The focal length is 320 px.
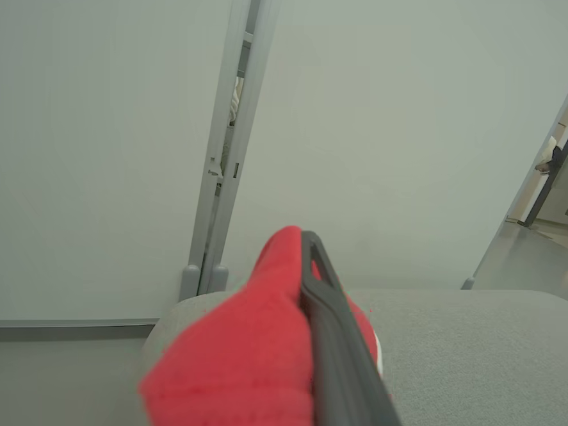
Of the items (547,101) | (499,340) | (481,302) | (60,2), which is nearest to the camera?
(60,2)

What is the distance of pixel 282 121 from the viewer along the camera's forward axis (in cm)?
70.2

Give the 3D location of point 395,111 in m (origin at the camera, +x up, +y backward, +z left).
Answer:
(0.257, -0.786, -0.281)

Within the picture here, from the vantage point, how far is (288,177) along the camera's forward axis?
0.761 metres

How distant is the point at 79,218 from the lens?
25.09 inches

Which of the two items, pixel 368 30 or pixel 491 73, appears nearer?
pixel 368 30

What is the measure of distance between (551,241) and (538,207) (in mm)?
411

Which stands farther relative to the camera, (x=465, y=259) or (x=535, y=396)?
(x=465, y=259)

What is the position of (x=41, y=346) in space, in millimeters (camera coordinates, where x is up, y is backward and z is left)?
(-299, -689, 541)

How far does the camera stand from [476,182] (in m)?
0.991

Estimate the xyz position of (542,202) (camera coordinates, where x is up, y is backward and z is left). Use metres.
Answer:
(0.126, -3.512, -2.980)

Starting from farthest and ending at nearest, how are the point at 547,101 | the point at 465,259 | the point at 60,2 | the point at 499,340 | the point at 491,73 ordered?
the point at 465,259 > the point at 547,101 > the point at 491,73 > the point at 499,340 > the point at 60,2

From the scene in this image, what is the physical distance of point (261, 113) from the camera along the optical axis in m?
0.679

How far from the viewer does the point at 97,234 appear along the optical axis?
66.2 centimetres

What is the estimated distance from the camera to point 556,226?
3.782 metres

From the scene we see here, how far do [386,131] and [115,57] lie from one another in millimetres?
618

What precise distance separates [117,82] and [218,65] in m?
0.189

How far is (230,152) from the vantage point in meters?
0.694

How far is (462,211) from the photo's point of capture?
3.348ft

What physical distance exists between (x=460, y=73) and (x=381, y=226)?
1.498ft

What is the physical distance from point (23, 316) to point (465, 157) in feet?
3.969

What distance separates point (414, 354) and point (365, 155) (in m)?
0.504

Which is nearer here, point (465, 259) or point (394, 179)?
point (394, 179)
